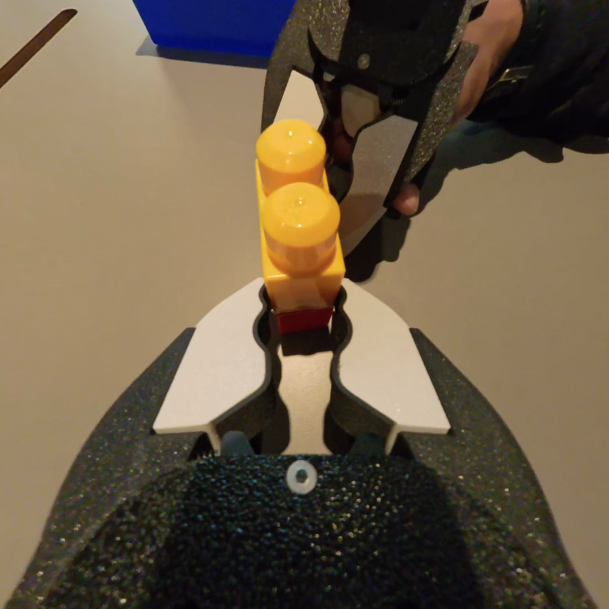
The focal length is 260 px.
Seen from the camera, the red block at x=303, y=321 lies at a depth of 0.142 m.
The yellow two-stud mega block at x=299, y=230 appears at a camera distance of 0.080 m.
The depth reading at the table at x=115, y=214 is 0.198 m.
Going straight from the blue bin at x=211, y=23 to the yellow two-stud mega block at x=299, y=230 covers 0.324 m.
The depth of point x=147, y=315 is 0.168 m.
